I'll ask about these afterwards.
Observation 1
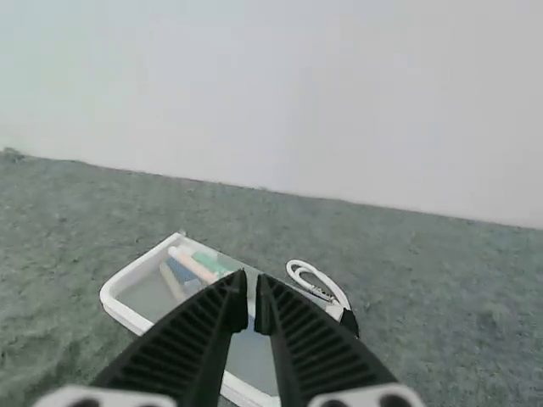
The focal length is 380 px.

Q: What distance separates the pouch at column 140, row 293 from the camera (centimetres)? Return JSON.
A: {"value_cm": 38.8}
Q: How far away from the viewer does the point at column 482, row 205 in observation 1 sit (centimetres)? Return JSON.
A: {"value_cm": 61.4}
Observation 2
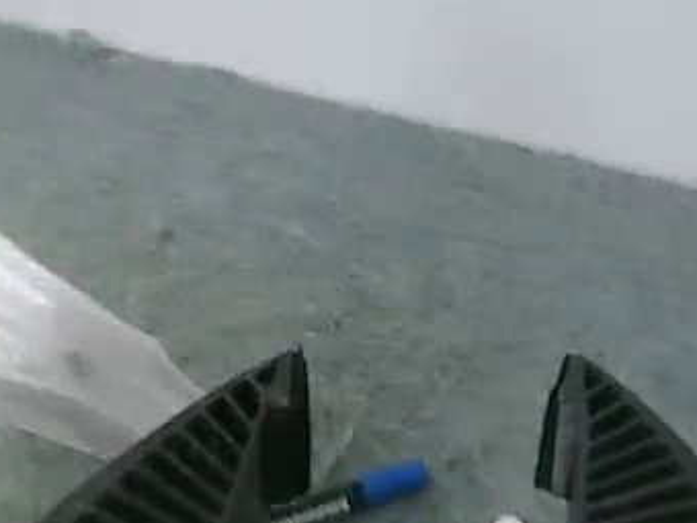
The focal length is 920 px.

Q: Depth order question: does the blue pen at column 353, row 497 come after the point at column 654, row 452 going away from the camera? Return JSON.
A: {"value": true}
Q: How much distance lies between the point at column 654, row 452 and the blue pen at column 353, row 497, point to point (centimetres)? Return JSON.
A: {"value_cm": 26.0}
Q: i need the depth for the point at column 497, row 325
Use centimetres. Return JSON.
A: {"value_cm": 43.2}
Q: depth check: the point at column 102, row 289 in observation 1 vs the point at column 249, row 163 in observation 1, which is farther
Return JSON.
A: {"value": "point at column 249, row 163 in observation 1"}
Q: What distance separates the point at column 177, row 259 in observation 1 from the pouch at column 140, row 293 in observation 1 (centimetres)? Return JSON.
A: {"value_cm": 6.0}
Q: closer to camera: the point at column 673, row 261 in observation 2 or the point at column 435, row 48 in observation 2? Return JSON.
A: {"value": "point at column 673, row 261 in observation 2"}
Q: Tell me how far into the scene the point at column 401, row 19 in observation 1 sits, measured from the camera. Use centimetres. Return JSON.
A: {"value_cm": 49.4}
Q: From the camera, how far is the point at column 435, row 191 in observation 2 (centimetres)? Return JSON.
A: {"value_cm": 51.7}
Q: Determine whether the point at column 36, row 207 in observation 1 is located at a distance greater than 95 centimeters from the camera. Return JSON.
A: {"value": false}
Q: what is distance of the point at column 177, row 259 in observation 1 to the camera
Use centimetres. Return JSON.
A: {"value_cm": 43.6}
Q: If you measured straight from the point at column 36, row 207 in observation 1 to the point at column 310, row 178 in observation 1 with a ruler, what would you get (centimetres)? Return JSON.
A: {"value_cm": 38.3}
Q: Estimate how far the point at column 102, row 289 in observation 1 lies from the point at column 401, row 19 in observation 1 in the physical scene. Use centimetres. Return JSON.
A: {"value_cm": 47.8}
